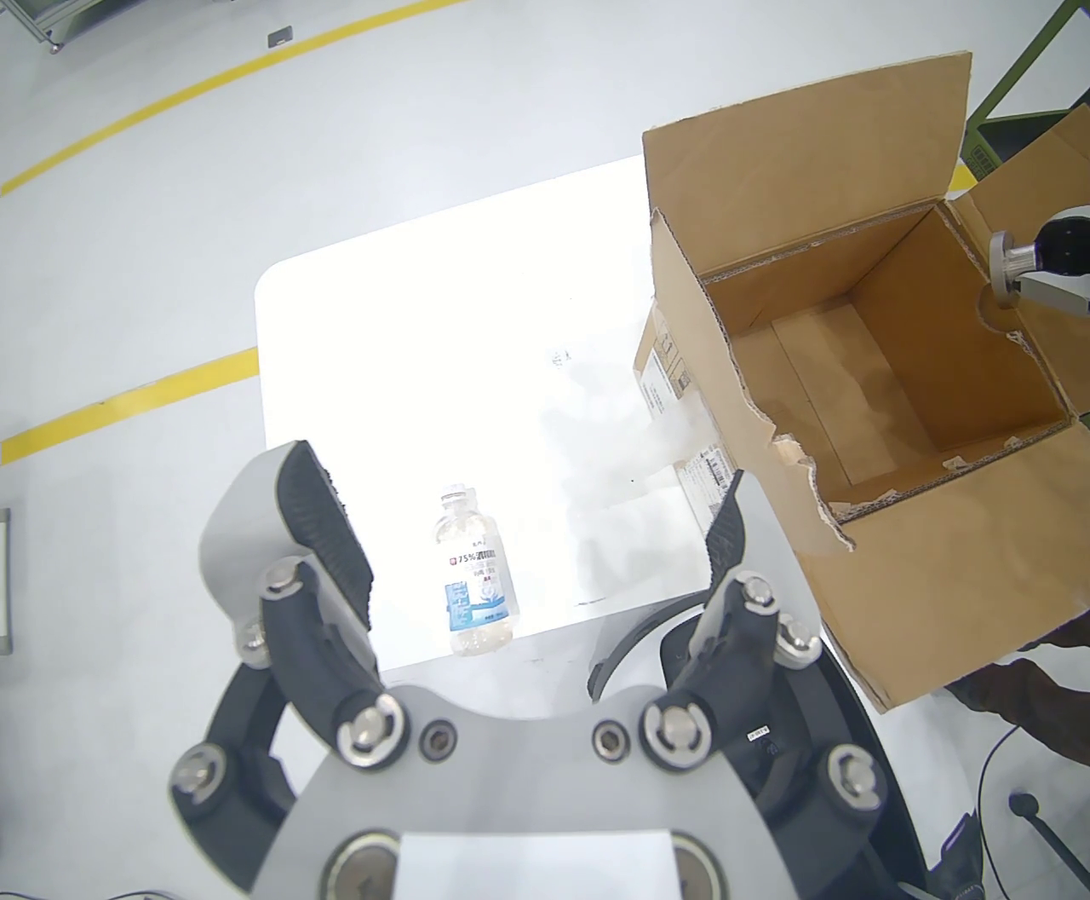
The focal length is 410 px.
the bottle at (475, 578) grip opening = 76 mm
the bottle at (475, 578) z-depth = 421 mm
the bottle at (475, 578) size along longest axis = 179 mm
